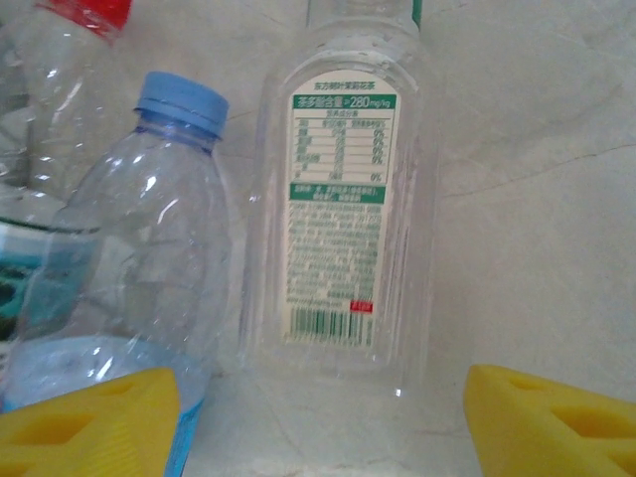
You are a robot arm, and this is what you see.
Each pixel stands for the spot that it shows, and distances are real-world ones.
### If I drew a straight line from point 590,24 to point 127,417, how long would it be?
19.8 cm

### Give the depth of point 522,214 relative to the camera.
15.4 cm

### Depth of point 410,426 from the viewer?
16.3 cm

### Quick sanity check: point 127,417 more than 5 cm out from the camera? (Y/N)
Y

